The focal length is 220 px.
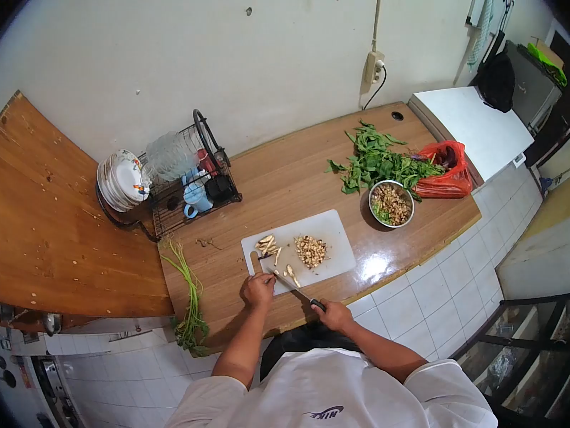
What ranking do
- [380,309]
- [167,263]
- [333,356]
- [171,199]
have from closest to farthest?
[333,356] < [167,263] < [171,199] < [380,309]

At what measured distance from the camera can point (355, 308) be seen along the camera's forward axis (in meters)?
1.32

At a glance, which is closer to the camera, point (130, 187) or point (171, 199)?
point (130, 187)

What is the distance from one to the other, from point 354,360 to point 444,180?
73.7 centimetres

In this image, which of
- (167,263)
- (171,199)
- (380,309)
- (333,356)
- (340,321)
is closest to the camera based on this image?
(333,356)

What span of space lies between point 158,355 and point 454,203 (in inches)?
85.18

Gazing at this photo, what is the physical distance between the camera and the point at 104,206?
0.54 meters

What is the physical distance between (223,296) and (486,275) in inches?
77.20

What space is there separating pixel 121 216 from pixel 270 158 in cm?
63.2

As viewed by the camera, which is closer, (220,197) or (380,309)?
(220,197)

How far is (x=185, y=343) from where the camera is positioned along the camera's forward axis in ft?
2.22

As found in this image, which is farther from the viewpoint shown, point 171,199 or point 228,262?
point 171,199

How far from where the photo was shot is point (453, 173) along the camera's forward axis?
2.288ft

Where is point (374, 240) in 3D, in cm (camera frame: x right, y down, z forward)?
(32.8, 9.7, 75.0)

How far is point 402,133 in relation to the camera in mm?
890

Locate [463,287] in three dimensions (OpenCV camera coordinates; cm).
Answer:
(138.5, 56.0, 120.4)

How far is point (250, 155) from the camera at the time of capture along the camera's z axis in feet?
2.98

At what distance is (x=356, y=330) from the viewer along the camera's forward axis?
0.50m

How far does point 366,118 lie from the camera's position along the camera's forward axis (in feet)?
3.03

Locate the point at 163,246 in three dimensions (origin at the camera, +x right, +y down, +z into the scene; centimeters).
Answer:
(-51.6, 13.6, 81.6)

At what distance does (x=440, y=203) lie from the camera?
0.74 m

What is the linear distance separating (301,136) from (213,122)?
1.271ft

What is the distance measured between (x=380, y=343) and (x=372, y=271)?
12.25 inches
